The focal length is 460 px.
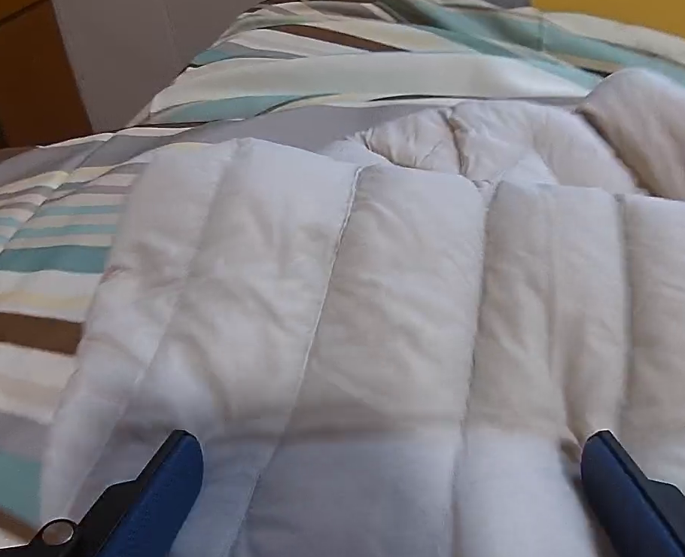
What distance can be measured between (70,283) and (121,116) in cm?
143.6

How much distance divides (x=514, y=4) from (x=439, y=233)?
70.6cm

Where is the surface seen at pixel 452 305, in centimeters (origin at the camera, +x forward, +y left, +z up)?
(12.0, -2.9, -0.7)

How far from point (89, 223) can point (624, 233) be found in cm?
26.2

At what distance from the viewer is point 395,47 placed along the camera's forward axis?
18.84 inches

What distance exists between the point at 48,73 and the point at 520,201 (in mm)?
1554

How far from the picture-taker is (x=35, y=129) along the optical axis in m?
1.144

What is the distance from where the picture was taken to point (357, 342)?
0.116 m

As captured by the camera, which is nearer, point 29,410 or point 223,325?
point 223,325

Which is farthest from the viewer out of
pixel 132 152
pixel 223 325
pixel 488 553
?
pixel 132 152

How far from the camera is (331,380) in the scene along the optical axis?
4.36 inches

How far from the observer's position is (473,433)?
0.099 meters

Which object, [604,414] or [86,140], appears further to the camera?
[86,140]

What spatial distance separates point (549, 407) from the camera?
3.98 inches

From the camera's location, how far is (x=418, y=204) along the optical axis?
0.463 ft

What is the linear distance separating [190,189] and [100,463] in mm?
91

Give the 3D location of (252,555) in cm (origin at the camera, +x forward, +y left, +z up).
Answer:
(8.8, 2.1, -6.0)

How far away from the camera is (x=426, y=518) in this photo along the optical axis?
0.087 metres

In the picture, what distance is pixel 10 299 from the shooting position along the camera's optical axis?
0.211 metres

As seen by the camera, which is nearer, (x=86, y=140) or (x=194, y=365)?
(x=194, y=365)

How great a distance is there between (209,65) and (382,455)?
1.574 feet

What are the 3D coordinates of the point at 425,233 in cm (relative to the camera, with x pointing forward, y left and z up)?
(13.4, -2.4, 1.3)

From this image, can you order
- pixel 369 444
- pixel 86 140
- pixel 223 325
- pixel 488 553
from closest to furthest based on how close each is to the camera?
pixel 488 553 → pixel 369 444 → pixel 223 325 → pixel 86 140
